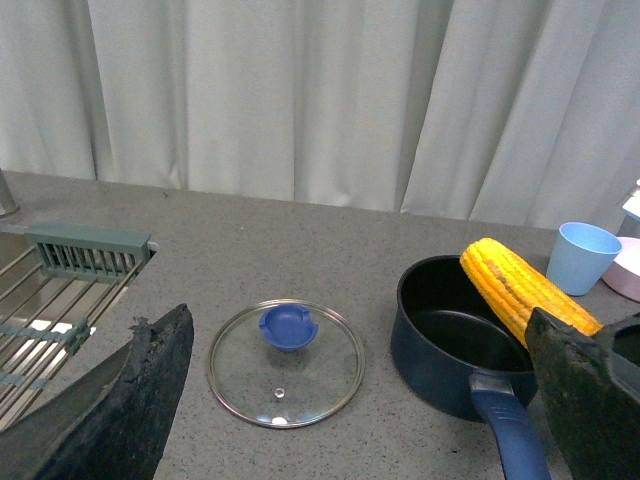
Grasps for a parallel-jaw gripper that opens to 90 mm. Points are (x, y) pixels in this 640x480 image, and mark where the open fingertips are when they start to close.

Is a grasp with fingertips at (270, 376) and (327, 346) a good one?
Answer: Yes

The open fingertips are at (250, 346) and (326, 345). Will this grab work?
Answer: Yes

